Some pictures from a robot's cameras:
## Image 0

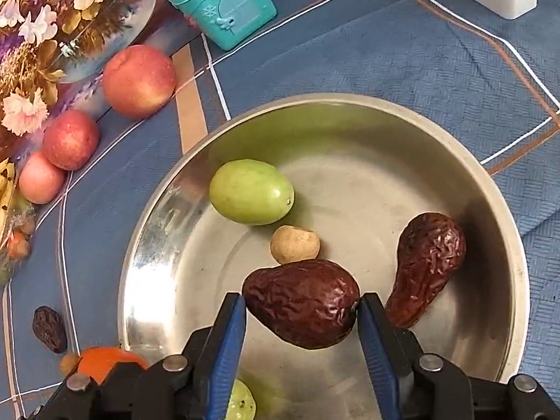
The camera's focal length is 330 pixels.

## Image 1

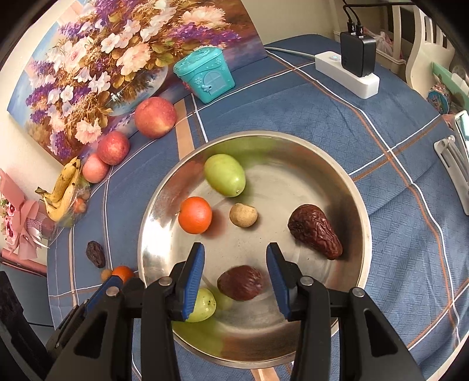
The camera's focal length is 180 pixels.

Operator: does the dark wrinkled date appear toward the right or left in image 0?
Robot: left
